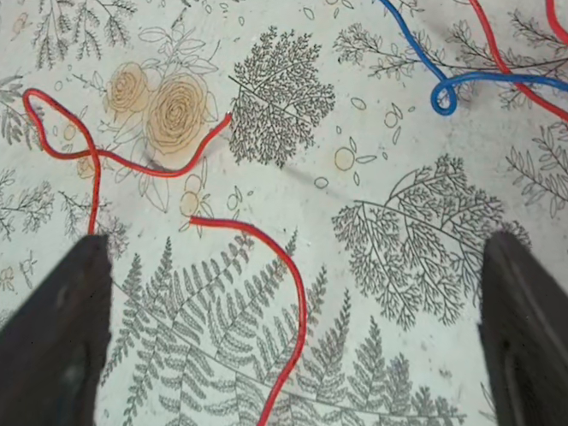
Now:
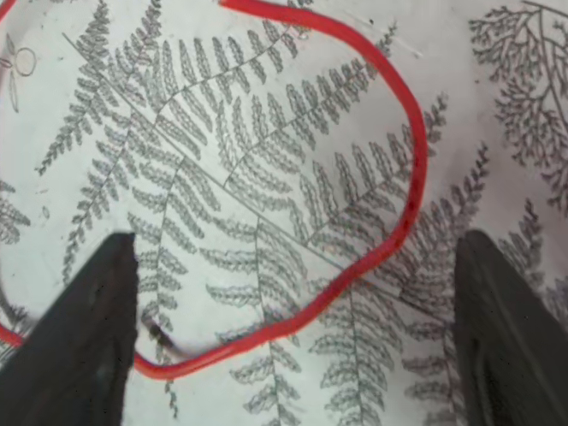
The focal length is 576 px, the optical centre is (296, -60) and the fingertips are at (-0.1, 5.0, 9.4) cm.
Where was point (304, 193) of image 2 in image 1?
[260, 348]
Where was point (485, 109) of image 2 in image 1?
[344, 268]
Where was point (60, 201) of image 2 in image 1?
[115, 401]
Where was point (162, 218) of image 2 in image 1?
[180, 392]
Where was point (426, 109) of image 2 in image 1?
[316, 276]
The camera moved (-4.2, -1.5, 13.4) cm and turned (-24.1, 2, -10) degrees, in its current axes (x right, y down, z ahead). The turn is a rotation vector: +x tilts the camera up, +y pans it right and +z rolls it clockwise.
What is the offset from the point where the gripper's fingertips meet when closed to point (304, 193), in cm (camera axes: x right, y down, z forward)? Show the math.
Match in image 1: (260, 348)
Lens distortion: small, but non-square pixels can throw off triangulation
Depth: about 13.5 cm
Right of the camera: about 0.2 cm
Down from the camera: about 5.6 cm
Offset = (right, down, depth) - fingertips = (0.2, 5.6, 13.5) - (-0.1, 5.0, 9.4) = (0.3, 0.6, 4.1) cm
Between the fingers? no
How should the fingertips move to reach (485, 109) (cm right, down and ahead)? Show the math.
Match in image 1: (344, 268)
Lens distortion: small
Without the rotation = (344, 268) rotated by (24.1, -2, 10) degrees = (288, -2)
Disparity in x = 288 - 485 = -197 px
Pixels from centre = 288 - 296 = -8 px
Depth = (focal length * move right - pixels from centre * move ahead) / disparity = (576 * (-4.2) - (-8) * 13.4) / (-197) = (-2419.2 - (-107.2)) / (-197) = -2312 / (-197) = 11.7 cm
Right of the camera: about 3.9 cm
Down from the camera: about 3.2 cm
Offset = (right, down, depth) - fingertips = (3.9, 3.2, 11.7) - (-0.1, 5.0, 9.4) = (4.0, -1.8, 2.3) cm
Between the fingers? no
